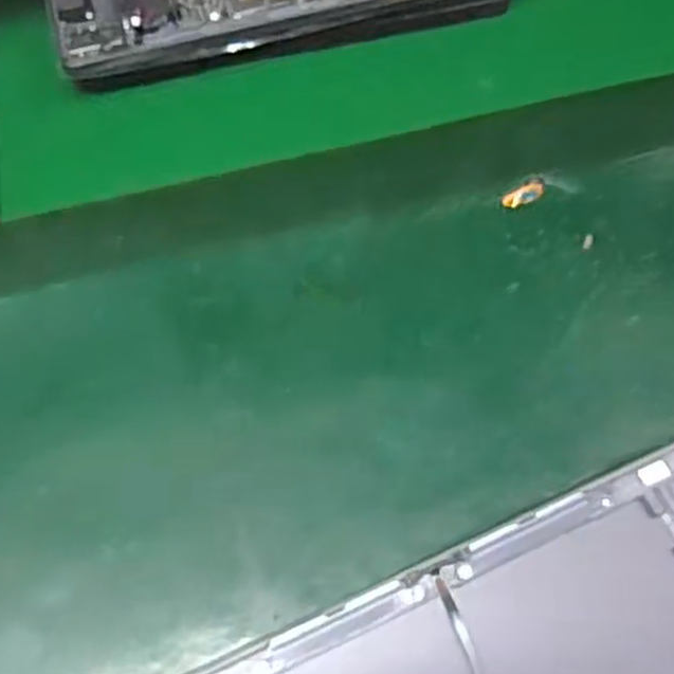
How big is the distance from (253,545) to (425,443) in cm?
8.1

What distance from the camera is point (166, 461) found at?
0.33m

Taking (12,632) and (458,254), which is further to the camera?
(458,254)

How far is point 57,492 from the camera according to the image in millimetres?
318

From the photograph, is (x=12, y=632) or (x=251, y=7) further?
(x=251, y=7)

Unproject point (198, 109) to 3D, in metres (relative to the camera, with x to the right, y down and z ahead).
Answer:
(-0.075, -0.123, 0.417)

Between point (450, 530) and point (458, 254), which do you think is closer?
point (450, 530)

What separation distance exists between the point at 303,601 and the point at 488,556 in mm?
72

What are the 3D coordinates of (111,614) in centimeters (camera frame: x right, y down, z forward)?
(-8.6, 10.4, 29.9)

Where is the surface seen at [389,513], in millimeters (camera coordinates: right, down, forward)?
(21, 70, 314)

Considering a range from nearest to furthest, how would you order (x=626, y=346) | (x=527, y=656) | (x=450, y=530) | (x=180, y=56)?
(x=527, y=656)
(x=450, y=530)
(x=626, y=346)
(x=180, y=56)

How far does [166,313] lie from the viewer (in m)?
0.35

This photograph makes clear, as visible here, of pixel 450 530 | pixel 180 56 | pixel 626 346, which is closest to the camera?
pixel 450 530

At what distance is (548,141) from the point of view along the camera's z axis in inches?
15.41

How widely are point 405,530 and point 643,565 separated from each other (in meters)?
0.09

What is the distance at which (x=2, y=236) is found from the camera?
361 mm

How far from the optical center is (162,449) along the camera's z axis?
1.071ft

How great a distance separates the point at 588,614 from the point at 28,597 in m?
0.21

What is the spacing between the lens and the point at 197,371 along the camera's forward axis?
13.43 inches

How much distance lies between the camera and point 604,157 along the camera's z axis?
0.39 meters

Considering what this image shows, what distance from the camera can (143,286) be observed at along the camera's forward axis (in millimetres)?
356

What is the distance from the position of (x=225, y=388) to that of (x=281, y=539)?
68 mm

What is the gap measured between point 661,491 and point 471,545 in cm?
7.9
